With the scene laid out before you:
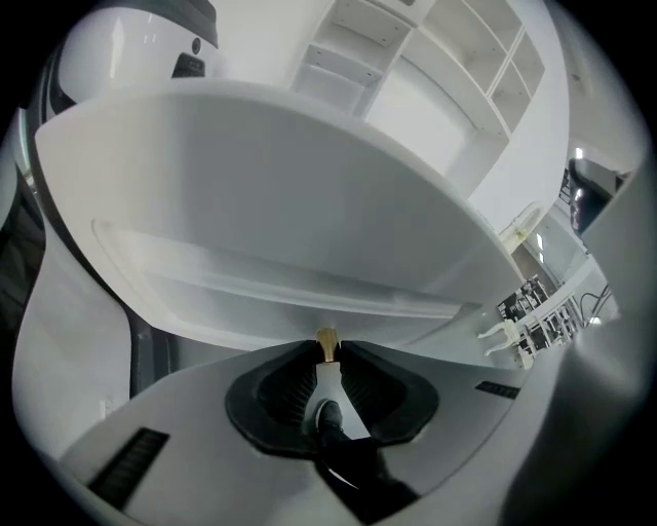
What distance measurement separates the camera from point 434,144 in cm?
65.0

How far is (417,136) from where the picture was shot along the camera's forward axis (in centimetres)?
62.9

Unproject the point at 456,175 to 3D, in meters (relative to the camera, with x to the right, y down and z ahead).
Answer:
(0.789, -0.542, 0.717)

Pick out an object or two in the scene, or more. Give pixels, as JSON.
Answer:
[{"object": "small brass knob", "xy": [326, 342]}]

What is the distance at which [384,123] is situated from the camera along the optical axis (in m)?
0.59

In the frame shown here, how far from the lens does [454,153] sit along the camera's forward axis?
674 mm

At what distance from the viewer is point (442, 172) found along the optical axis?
770 millimetres

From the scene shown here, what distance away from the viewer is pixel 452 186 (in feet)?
2.45

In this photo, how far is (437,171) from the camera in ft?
2.52

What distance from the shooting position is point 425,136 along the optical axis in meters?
0.62
